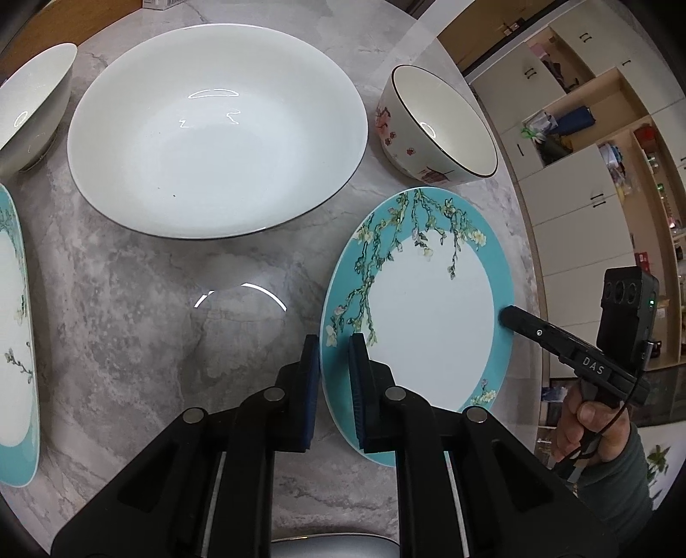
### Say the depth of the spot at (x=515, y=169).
226.3 centimetres

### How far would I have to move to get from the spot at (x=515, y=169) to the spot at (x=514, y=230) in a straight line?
284.6 centimetres

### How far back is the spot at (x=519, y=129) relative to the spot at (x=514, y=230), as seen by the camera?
182.3 centimetres

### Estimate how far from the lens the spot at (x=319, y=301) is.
16.7 centimetres

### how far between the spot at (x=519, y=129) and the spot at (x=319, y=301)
333.4 centimetres

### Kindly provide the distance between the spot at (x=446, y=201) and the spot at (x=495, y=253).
7.6 centimetres

